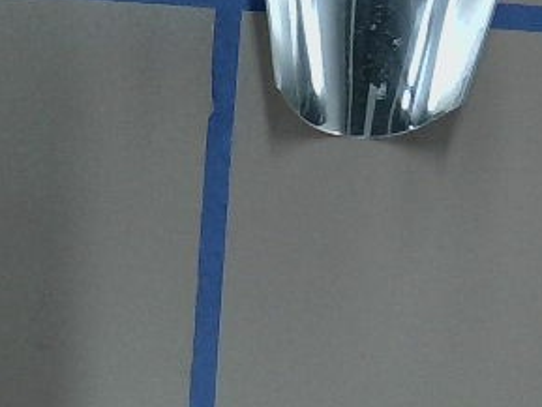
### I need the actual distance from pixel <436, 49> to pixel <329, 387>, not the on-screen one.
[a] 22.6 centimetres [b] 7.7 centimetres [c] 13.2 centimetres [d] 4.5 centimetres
[c]

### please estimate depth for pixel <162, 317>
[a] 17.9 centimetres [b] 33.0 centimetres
[b]

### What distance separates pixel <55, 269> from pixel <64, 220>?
1.9 centimetres

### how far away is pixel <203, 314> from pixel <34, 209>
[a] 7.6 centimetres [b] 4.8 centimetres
[a]

